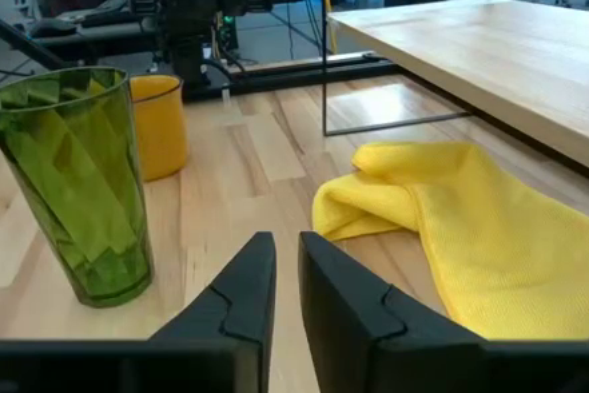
In this image, how far are the gripper's fingertips from the green tumbler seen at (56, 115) in millimeters? A rough figure will do. Number only. 180
What lateral correction lines the TCP up with the yellow mug in millimeters? A rough figure will do. Number only. Positive means right. -115
What is the remaining forward travel for the fingers to reach the yellow mug in millimeters? A rough figure will do. Number only. 351
